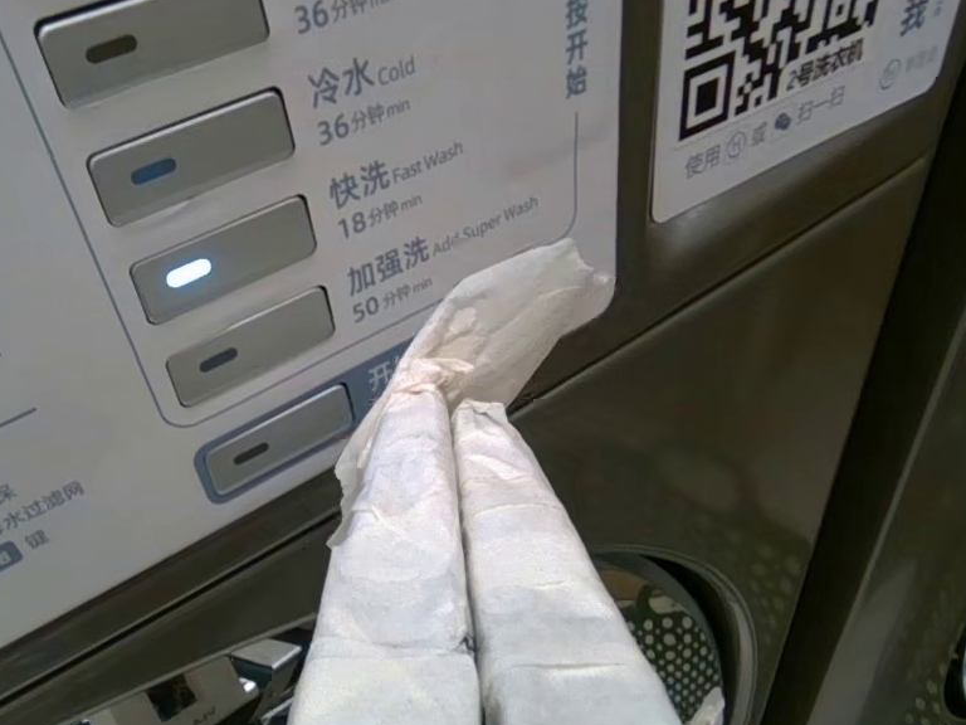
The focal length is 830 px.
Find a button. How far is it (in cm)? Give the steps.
Location: (190, 275)
Edges: (140, 296), (310, 224)
Size in the image = √((310 − 140)² + (296 − 224)²) = 185 px
Real size ≈ 2.7 cm
Depth = focal length × real size / size in the image = 830 × 2.7 / 185 = 12.1 cm
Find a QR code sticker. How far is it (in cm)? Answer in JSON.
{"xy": [771, 44], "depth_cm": 17.2}
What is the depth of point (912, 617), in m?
0.45
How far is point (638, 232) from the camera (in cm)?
17.2
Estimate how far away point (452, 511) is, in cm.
11.7
